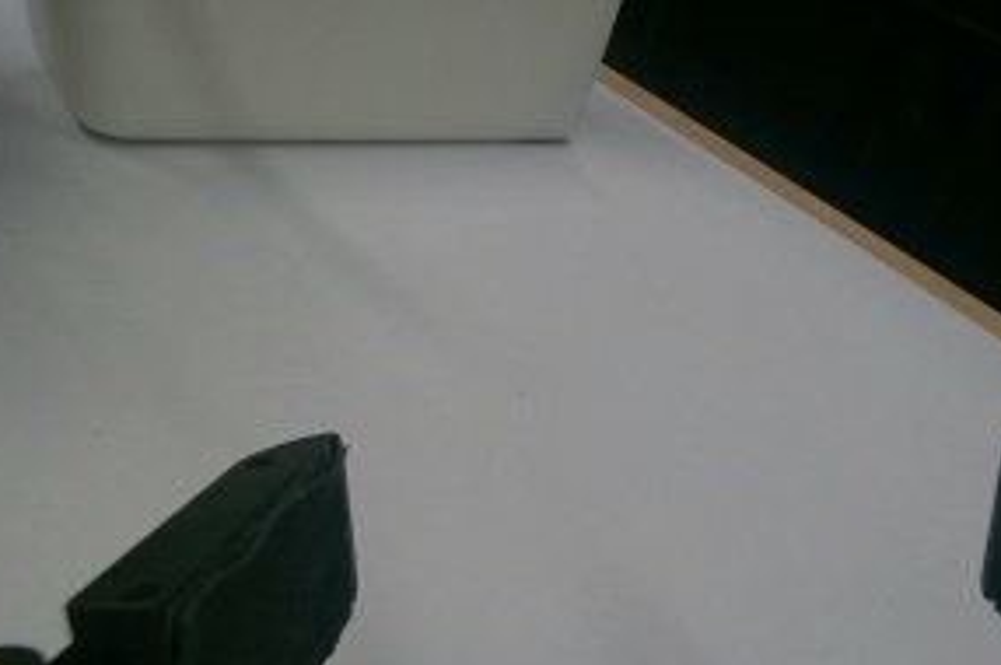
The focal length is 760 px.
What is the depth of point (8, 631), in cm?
15.9
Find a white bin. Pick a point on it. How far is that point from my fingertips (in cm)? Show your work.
Where the fingertips would meet: pixel (664, 464), depth ≈ 11.2 cm
White bin: pixel (169, 68), depth ≈ 30.6 cm
Forward = object depth - fingertip depth = 30.6 - 11.2 = 19.4 cm
Right of the fingertips ≈ -18.5 cm
Down from the fingertips ≈ -14.9 cm
Total distance = √(forward² + right² + down²) = √(19.4² + (-18.5)² + (-14.9)²) = 30.7 cm
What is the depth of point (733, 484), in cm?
26.5
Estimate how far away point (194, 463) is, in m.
0.205
